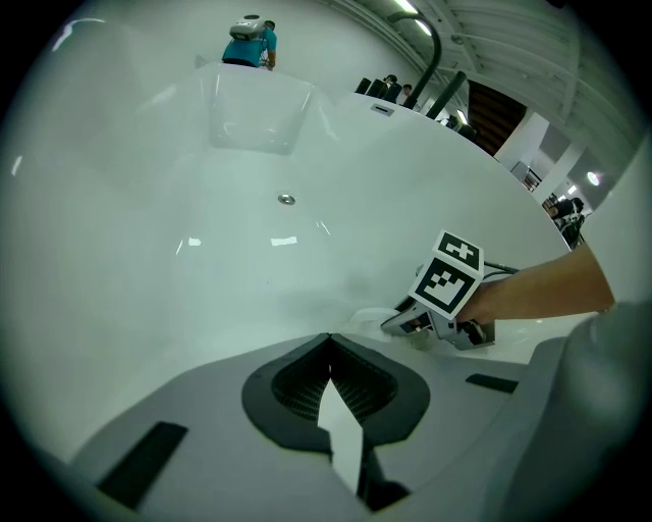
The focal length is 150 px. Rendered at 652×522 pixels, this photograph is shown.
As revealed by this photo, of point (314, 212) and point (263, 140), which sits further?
point (263, 140)

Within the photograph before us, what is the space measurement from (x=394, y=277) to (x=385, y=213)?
0.20m

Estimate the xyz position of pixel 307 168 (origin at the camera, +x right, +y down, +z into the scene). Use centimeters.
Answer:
(-10.8, -50.2, 76.4)

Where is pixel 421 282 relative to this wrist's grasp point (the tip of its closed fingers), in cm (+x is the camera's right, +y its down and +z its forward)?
(11.2, -2.5, 6.7)

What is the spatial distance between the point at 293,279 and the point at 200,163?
0.67 meters

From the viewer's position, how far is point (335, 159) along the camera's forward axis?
62.3 cm

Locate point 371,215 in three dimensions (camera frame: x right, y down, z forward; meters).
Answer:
(0.149, -0.151, 0.495)

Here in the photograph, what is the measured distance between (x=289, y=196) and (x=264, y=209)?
15.1 cm

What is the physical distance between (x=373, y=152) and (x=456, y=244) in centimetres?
47.3

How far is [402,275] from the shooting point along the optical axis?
0.42 meters

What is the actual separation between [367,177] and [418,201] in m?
0.21

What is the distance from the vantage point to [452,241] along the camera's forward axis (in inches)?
6.56

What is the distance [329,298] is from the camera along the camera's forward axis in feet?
1.36

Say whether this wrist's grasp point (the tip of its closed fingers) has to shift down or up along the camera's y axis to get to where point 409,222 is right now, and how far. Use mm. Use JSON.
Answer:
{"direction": "up", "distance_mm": 160}

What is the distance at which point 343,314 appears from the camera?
0.40 metres

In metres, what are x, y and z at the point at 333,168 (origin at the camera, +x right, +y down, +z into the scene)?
(0.030, -0.414, 0.633)

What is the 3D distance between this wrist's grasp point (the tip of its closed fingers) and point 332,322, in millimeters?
282

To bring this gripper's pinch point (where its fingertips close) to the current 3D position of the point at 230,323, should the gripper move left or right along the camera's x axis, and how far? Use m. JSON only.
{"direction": "left", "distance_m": 0.206}

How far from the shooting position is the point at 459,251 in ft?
0.51

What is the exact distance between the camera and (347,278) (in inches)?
18.84

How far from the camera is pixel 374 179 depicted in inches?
18.73

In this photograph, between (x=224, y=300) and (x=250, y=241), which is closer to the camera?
(x=224, y=300)

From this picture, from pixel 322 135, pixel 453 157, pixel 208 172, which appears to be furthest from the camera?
pixel 322 135

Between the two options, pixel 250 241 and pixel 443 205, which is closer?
pixel 443 205

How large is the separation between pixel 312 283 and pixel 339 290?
0.08 metres

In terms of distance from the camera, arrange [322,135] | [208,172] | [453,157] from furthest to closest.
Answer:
[322,135] > [208,172] > [453,157]

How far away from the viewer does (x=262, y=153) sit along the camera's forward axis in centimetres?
74.3
